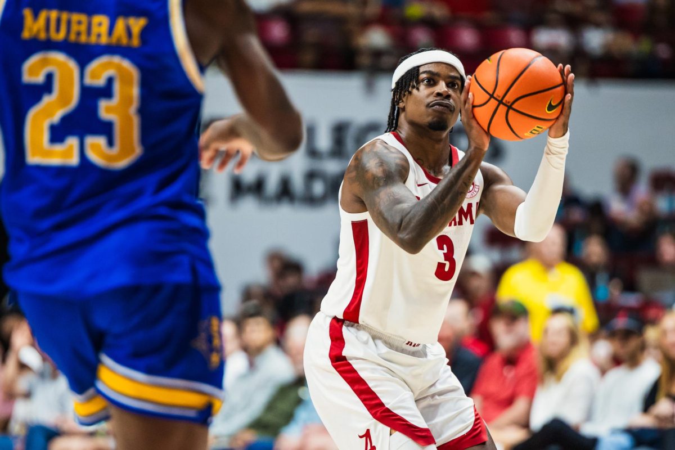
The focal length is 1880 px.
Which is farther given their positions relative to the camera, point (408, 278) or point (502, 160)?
point (502, 160)

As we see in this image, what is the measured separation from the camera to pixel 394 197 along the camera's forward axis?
712 cm

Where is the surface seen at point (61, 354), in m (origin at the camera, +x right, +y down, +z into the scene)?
(-0.76, 0.35, 5.16)

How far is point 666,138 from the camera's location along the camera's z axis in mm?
27799

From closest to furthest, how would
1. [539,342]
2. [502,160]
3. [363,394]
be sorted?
[363,394] < [539,342] < [502,160]

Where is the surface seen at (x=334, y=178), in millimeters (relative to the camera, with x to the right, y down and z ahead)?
(-35, -651, 26000)

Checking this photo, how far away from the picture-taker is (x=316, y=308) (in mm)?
18682

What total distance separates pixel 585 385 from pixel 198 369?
30.0 feet

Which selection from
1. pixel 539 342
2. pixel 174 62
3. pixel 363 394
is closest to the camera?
pixel 174 62

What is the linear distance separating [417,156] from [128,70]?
3.23m

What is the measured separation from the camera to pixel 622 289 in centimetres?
2152

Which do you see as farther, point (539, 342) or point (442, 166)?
point (539, 342)

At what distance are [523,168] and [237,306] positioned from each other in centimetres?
476

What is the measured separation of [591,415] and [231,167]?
11925 mm

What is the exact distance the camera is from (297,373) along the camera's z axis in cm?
1561

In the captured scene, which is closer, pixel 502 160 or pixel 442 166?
pixel 442 166

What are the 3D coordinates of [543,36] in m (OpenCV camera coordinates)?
(3.13, -2.87, 28.60)

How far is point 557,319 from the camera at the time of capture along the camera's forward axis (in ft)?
46.4

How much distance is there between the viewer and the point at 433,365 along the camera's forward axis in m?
7.74

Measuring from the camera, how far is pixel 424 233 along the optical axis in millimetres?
6775

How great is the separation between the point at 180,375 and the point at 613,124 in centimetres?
2311

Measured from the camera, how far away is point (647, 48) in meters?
28.4

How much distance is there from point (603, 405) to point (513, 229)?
6.13m
